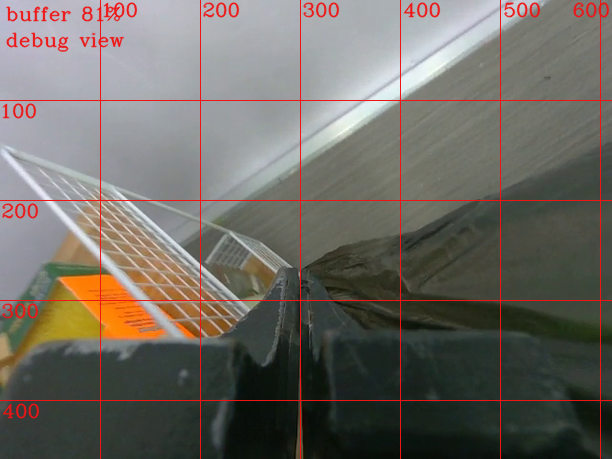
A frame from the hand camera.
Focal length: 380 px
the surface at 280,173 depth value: 50.7 centimetres.
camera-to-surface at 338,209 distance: 46.8 centimetres.
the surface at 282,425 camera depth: 6.2 centimetres.
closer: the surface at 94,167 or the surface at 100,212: The surface at 100,212.
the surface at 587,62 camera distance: 40.2 centimetres.
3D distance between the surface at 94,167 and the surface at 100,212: 17.9 centimetres.
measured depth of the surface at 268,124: 45.6 centimetres.
